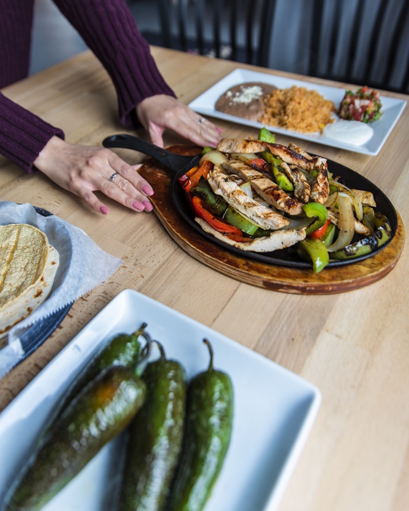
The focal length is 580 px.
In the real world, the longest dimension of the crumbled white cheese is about 0.04 m.
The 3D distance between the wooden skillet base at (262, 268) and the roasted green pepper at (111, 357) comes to 0.18 m.
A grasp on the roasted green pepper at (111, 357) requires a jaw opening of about 0.04 m.
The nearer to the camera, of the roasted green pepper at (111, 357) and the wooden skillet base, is the roasted green pepper.
